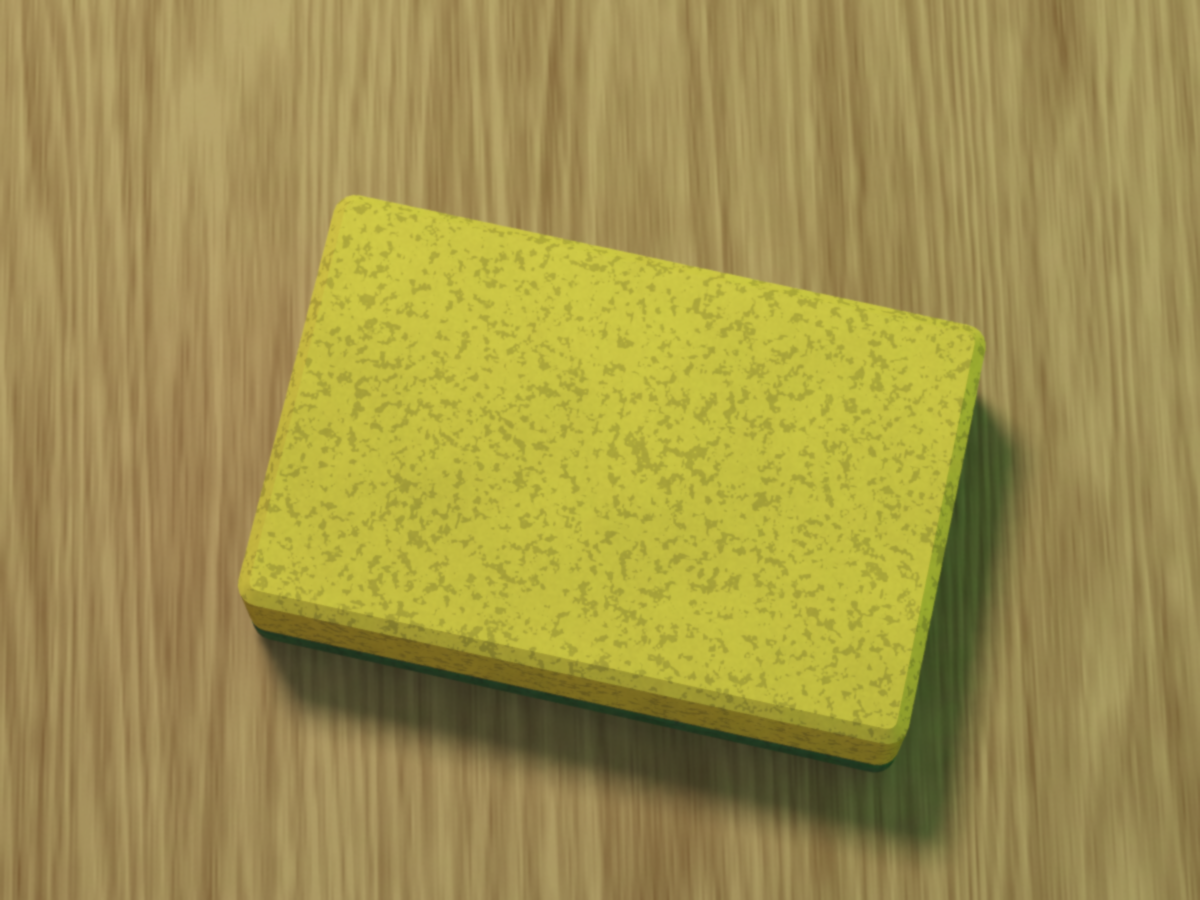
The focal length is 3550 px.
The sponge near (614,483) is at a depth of 56.0 cm.
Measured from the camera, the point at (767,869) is 57.1 cm away.
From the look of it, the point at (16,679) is 57.9 cm from the camera.
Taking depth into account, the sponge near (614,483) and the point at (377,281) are 5.1 cm apart.
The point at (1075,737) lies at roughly 57.7 cm from the camera.
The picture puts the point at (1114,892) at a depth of 57.0 cm.
